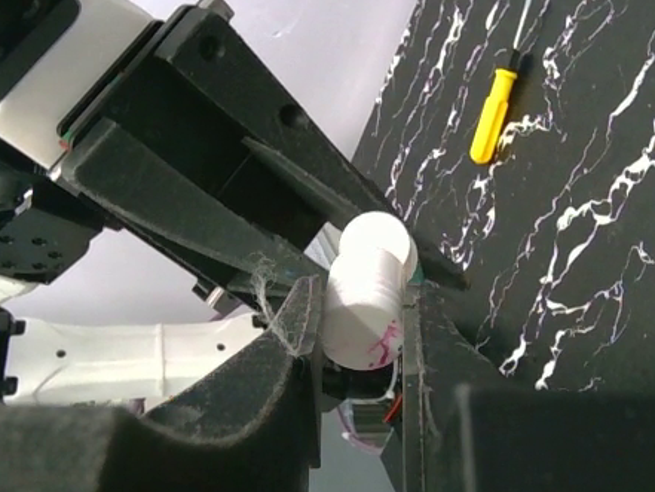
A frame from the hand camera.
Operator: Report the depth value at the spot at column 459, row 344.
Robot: That's 10.0 cm.
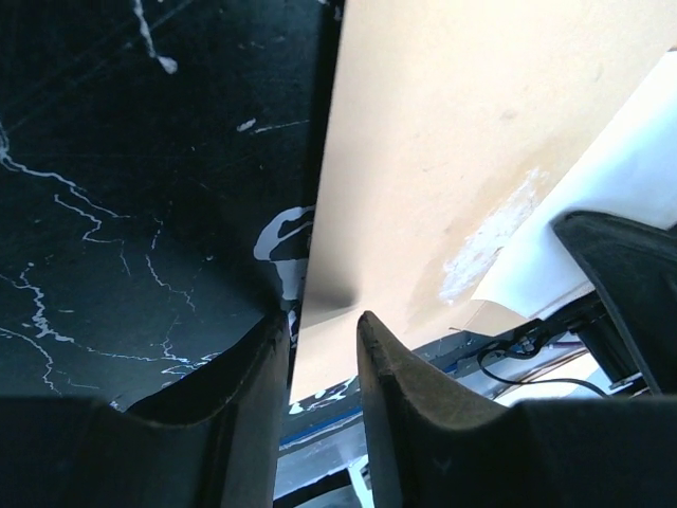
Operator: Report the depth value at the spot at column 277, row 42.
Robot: That's 6.8 cm.
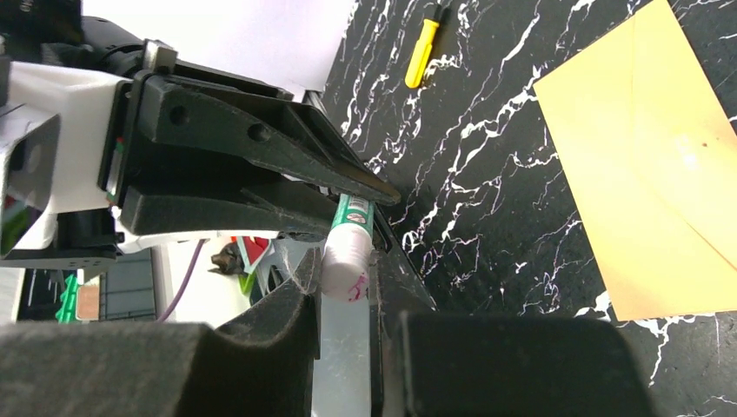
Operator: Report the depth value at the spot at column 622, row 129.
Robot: That's 29.1 cm.
